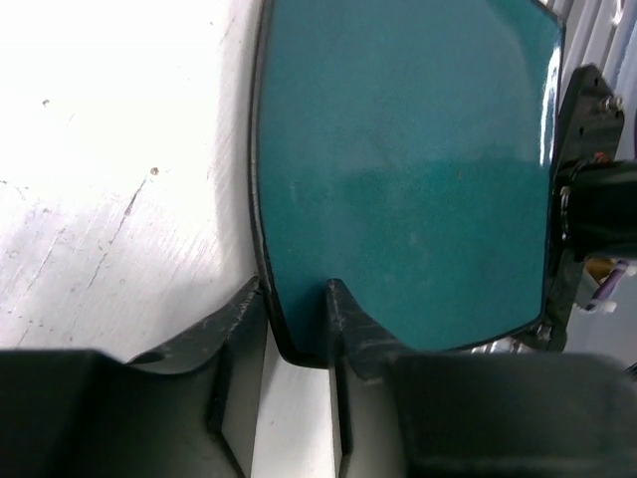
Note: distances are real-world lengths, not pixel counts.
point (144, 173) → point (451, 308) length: 0.155 m.
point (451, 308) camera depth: 0.198 m.
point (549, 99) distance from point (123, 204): 0.244 m.
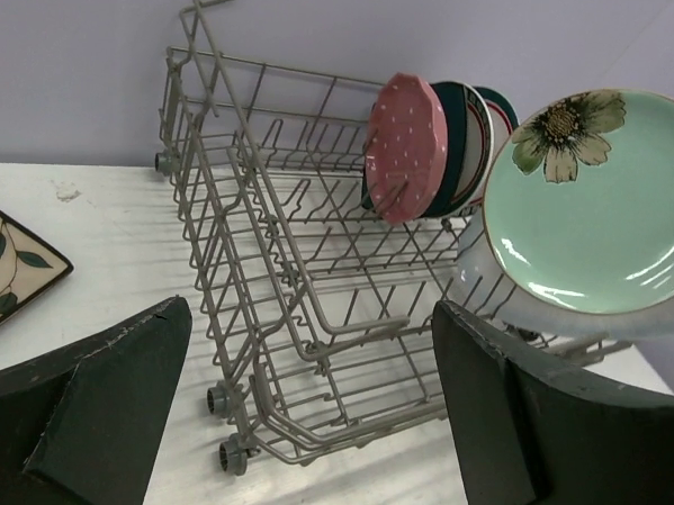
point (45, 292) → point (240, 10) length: 0.371 m.
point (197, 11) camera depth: 0.437 m.
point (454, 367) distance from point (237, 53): 0.522 m.
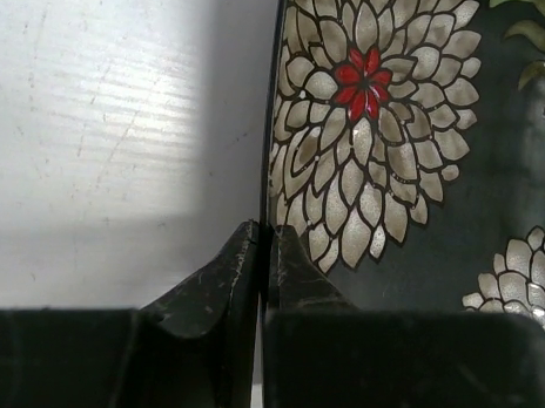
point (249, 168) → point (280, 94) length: 0.033 m.
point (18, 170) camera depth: 0.143 m.
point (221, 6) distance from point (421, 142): 0.094 m.
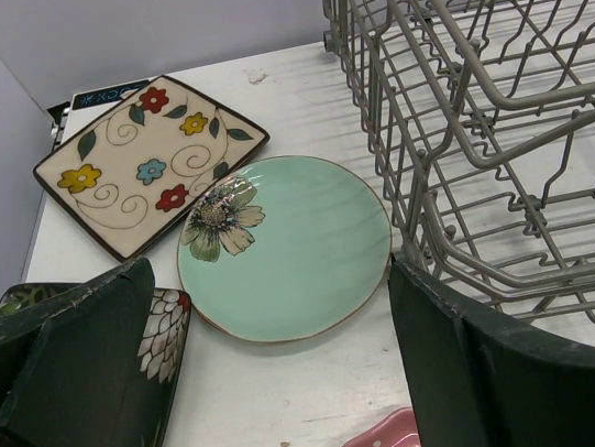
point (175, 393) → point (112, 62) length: 0.454 m.
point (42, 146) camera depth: 0.596 m.
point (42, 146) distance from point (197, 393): 0.448 m.
